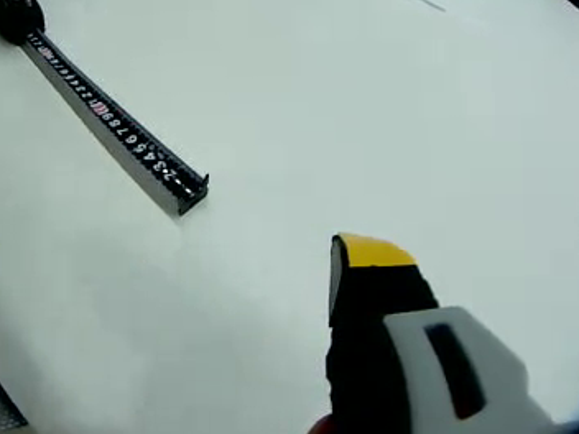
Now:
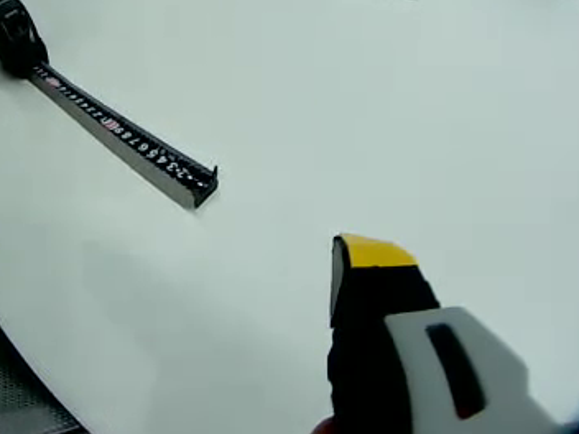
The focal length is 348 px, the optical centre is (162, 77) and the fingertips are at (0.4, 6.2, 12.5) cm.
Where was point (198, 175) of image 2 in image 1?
[187, 179]
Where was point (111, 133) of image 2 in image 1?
[98, 119]
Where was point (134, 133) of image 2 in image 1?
[123, 122]
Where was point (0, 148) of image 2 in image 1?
out of view
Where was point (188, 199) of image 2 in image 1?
[173, 206]
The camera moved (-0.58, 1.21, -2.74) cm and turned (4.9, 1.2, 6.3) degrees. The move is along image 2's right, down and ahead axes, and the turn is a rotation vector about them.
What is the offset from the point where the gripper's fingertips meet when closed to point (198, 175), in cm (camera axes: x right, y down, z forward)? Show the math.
Match in image 1: (187, 179)
Lens distortion: small
Corrected for the turn = (187, 179) rotated by (-4.9, -1.2, -6.3) degrees = (193, 209)
Shift in y = 209 - 175 = 34 px
Pixels from centre = 209 - 77 = 132 px
Depth = (focal length · move down - pixels from centre · move ahead) / shift = (348 · 1.21 - 132 · (-2.74)) / 34 = (421.08 - (-361.68)) / 34 = 782.76 / 34 = 23.0 cm
Right of the camera ≈ 2.5 cm
Down from the camera ≈ 6.6 cm
Offset = (right, down, depth) - fingertips = (2.5, 6.6, 23.0) - (0.4, 6.2, 12.5) = (2.1, 0.4, 10.5) cm
Between the fingers? no
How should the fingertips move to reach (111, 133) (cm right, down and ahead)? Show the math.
Match in image 1: (98, 119)
Lens distortion: small
Corrected for the turn = (98, 119) rotated by (-4.9, -1.2, -6.3) degrees = (96, 157)
Shift in y = 157 - 133 = 24 px
Pixels from centre = 157 - 77 = 80 px
Depth = (focal length · move down - pixels from centre · move ahead) / shift = (348 · 1.21 - 80 · (-2.74)) / 24 = (421.08 - (-219.2)) / 24 = 640.28 / 24 = 26.7 cm
Right of the camera = (x - centre x) · depth / focal length = (111 - 162) · 26.7 / 348 = -3.9 cm
Down from the camera = (y - centre y) · depth / focal length = (133 - 77) · 26.7 / 348 = 4.3 cm
Offset = (right, down, depth) - fingertips = (-3.9, 4.3, 26.7) - (0.4, 6.2, 12.5) = (-4.3, -1.9, 14.2) cm
Between the fingers? no
